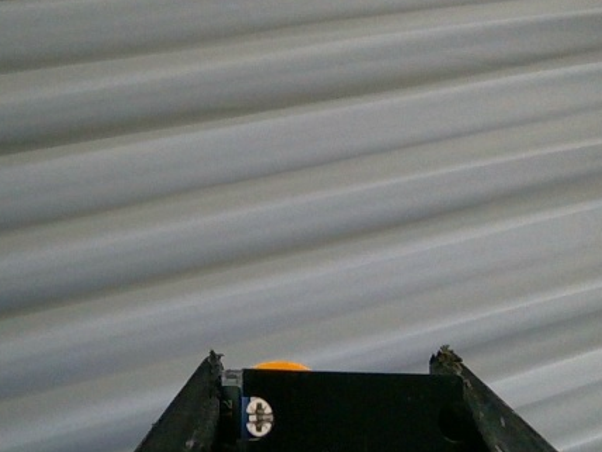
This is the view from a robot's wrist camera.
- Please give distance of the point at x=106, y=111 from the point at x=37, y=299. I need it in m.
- Around 0.323 m.
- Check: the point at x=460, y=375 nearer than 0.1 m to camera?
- Yep
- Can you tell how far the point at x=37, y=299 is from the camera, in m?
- Roughly 0.852 m.
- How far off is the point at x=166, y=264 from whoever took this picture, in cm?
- Its depth is about 91.2 cm.
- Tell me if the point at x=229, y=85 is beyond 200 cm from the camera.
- Nope
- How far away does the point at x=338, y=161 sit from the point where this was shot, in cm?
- I'd estimate 101.7 cm.
